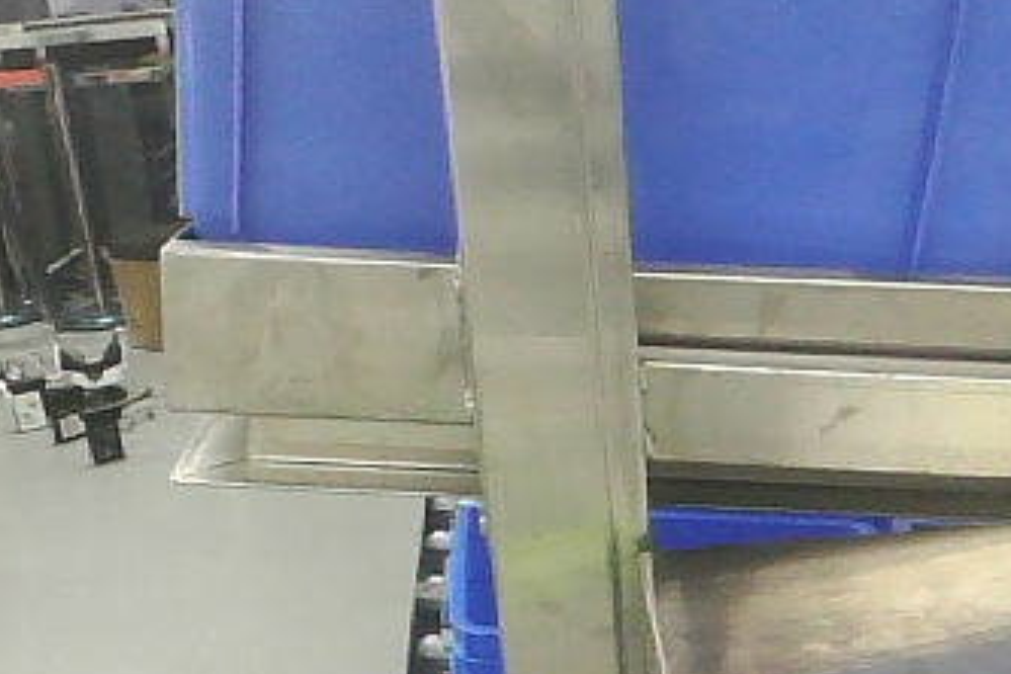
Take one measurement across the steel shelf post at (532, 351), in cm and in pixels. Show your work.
Real size ≈ 6.2 cm
Endpoints: (471, 357), (635, 341)
Size in the image = √((635 − 471)² + (357 − 341)²) = 165 px
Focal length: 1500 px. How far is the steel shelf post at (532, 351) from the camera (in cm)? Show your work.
Distance from the camera = focal length × real size / size in the image = 1500 × 6.2 / 165 = 56.4 cm
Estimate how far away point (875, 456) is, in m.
0.597
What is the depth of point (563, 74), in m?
0.534
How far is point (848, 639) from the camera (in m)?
0.498
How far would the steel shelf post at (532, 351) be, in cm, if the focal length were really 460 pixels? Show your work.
Distance from the camera = focal length × real size / size in the image = 460 × 6.2 / 165 = 17.3 cm
